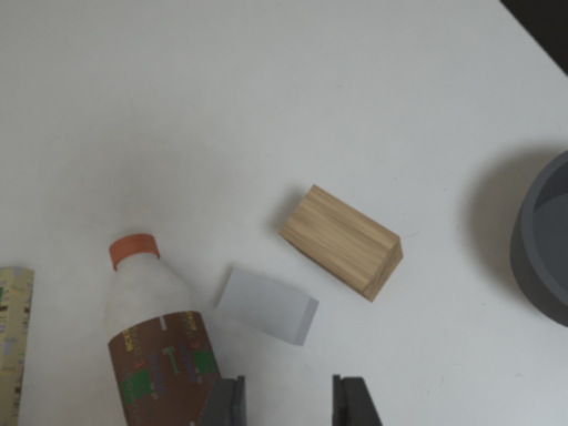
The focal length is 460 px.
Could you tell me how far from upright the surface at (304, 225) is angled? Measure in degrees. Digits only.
90
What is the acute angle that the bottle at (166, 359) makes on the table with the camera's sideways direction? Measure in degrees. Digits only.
67
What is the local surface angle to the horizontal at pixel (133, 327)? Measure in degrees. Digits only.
5
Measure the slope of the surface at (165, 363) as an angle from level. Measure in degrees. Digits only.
28
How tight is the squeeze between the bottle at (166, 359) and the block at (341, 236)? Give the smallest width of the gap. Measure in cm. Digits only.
6.8
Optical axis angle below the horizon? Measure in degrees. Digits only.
66
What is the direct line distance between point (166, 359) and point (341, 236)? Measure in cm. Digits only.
11.5
